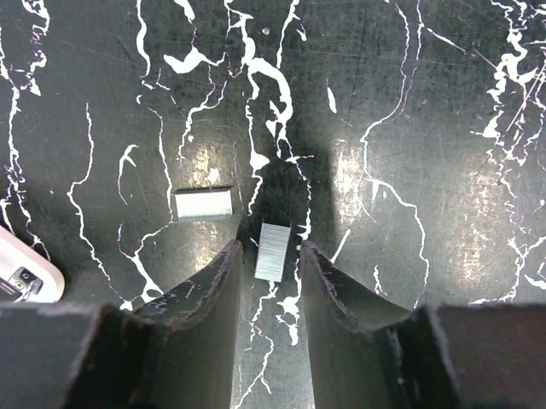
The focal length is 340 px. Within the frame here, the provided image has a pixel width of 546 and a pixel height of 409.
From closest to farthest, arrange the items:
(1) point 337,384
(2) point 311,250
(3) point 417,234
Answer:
(1) point 337,384, (2) point 311,250, (3) point 417,234

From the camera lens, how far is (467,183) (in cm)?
14.3

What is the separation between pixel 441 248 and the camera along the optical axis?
0.150 metres

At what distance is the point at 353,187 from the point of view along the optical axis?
5.73 inches

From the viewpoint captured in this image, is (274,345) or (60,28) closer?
(60,28)

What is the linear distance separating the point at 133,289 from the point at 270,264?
0.225 feet

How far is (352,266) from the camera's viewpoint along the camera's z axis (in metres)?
0.154

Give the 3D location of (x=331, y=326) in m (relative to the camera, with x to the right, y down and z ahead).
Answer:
(0.011, 0.024, 0.068)

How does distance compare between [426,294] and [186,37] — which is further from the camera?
[426,294]

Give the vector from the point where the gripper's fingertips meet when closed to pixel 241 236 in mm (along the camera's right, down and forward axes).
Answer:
(-14, -6, 4)

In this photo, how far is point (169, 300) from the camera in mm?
84

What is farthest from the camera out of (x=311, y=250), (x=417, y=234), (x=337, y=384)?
(x=417, y=234)

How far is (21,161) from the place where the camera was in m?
0.149

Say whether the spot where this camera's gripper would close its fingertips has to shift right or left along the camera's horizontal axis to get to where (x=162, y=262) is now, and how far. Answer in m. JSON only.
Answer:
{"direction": "left", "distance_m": 0.052}

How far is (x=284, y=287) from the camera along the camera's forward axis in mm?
158

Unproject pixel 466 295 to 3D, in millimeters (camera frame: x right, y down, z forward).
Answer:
(89, 41, 155)

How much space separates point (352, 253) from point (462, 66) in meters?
0.089

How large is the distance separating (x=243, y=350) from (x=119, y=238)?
8.2 centimetres

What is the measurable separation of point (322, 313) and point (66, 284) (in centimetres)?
14.2

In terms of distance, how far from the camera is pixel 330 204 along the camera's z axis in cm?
14.8

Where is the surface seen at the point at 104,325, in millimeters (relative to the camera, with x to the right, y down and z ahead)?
(-18, 12, 35)

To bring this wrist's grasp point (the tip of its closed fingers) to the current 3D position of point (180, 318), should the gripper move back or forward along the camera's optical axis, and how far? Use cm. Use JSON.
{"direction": "back", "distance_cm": 8.0}

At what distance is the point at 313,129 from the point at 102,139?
0.092 metres

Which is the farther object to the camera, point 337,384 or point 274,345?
point 274,345

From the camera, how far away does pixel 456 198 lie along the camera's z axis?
0.145m

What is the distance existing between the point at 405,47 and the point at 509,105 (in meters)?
0.049

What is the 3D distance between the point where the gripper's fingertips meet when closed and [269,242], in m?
0.005
